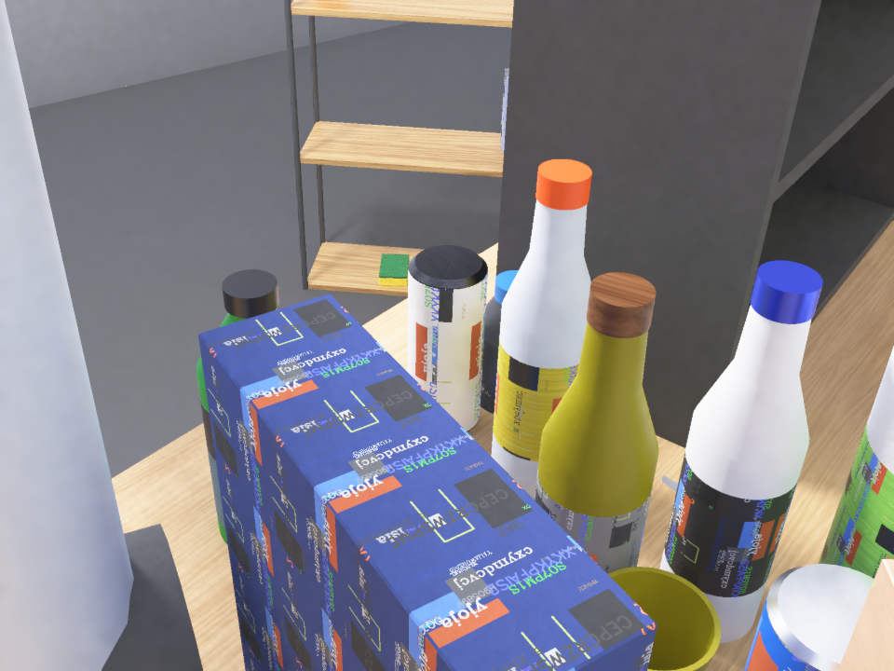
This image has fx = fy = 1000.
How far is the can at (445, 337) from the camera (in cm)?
67.1
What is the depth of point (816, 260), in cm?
92.0
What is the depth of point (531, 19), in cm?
63.6
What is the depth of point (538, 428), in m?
0.630
